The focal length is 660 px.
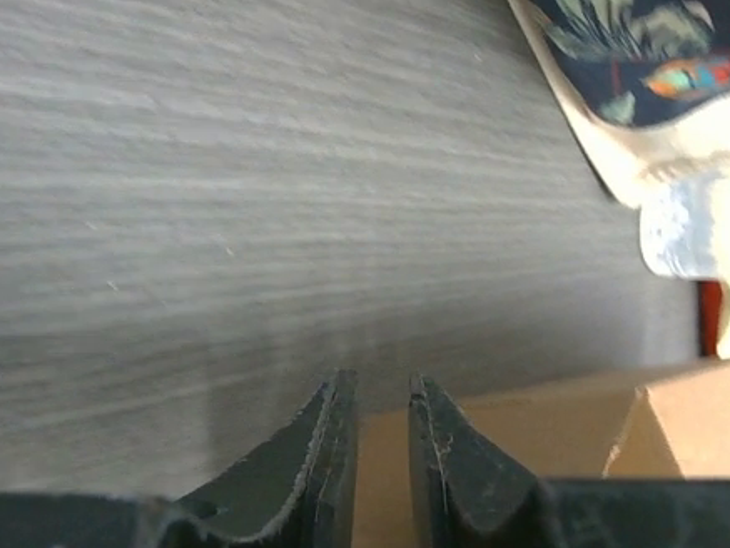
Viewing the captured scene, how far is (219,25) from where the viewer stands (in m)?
0.17

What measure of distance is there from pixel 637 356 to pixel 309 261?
26.2 centimetres

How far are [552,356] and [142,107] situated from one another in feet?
0.71

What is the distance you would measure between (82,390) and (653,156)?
0.896ft

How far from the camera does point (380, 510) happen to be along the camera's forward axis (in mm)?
172

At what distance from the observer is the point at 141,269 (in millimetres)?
154

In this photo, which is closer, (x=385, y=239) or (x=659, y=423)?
(x=659, y=423)

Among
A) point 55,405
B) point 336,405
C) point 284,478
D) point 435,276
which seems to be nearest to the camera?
point 284,478

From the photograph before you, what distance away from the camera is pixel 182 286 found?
0.16 meters

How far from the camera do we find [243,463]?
0.296 ft

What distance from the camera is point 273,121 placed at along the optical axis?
17.9 cm

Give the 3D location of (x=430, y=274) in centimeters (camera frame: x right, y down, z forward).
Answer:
(2.3, 0.0, 23.1)

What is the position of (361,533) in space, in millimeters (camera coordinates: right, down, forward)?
(-1, 67, 167)

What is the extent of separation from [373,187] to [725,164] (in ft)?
0.63

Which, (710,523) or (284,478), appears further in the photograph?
(284,478)

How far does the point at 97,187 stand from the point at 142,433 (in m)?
0.06

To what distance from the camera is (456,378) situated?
0.25 metres

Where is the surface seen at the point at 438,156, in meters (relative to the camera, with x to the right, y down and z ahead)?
(0.026, -0.041, 0.231)

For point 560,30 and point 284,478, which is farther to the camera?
point 560,30

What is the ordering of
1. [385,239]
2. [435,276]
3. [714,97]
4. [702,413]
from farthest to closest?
[714,97]
[435,276]
[385,239]
[702,413]

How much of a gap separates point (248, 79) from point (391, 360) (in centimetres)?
9.9

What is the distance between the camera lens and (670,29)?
0.611ft

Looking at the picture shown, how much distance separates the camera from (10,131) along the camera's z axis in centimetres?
13.3
